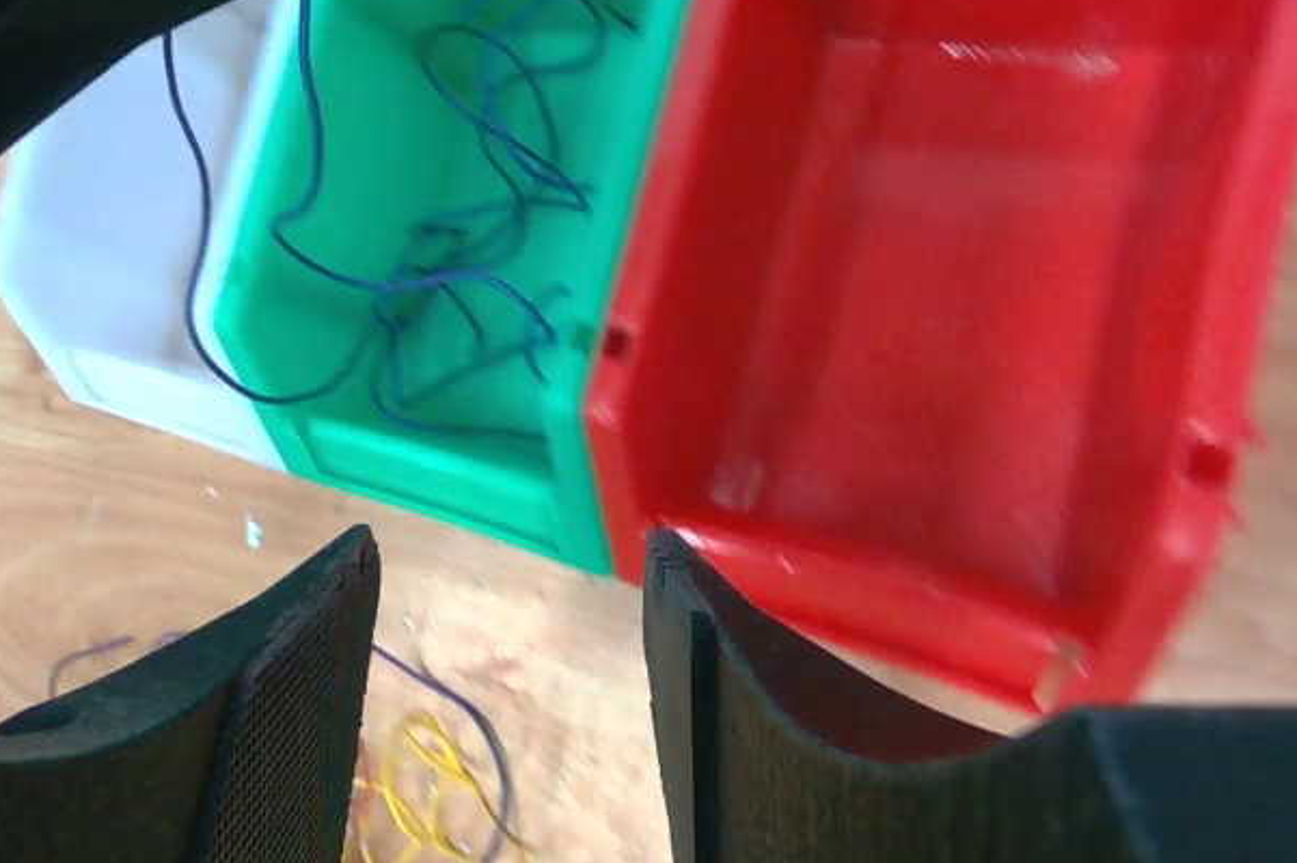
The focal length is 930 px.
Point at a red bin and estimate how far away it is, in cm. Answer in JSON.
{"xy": [924, 376], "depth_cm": 25.1}
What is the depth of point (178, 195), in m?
0.373
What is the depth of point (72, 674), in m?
0.389
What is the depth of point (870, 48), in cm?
26.7
